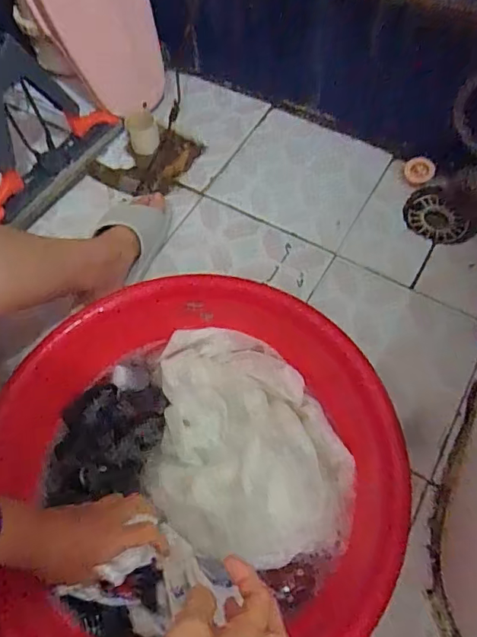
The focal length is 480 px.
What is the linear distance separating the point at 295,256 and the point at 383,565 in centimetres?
44.8

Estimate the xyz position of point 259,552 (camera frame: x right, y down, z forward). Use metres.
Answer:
(0.021, 0.235, 0.491)

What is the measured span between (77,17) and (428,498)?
2.891 ft

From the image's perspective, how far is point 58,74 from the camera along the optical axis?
0.871 m

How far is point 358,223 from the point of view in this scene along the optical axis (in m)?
0.777

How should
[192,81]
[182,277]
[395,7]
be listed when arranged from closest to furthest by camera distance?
1. [182,277]
2. [395,7]
3. [192,81]

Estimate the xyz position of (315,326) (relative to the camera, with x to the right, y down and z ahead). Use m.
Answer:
(0.086, 0.009, 0.545)

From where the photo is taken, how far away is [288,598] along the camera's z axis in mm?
481

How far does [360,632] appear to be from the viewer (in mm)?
407

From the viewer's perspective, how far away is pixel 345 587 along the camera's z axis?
44.7cm

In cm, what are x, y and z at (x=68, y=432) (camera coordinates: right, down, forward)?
(-19.5, 13.1, 55.8)

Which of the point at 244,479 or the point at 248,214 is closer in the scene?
the point at 244,479

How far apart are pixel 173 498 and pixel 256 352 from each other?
190 millimetres

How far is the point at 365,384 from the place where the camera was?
521 mm

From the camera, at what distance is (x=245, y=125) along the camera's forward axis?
877 mm

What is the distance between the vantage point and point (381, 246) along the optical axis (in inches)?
29.76

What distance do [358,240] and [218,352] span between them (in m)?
0.315

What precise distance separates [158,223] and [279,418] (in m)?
0.376

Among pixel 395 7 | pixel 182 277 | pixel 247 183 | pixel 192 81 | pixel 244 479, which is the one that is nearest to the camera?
pixel 244 479

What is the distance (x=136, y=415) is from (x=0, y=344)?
0.773 feet

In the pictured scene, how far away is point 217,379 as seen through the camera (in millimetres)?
565

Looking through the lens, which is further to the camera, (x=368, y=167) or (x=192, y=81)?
(x=192, y=81)

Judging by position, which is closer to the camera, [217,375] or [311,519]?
[311,519]
